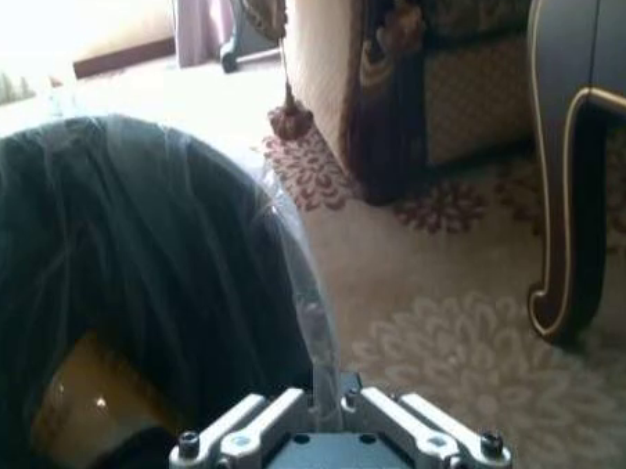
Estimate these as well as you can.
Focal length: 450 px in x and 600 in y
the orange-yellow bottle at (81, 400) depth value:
213 mm
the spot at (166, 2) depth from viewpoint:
3198 mm
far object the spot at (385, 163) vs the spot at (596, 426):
the spot at (385, 163)
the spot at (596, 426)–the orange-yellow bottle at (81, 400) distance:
653 mm
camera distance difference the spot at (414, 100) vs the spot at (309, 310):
866 mm
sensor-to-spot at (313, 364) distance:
201 mm
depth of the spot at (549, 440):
612 mm
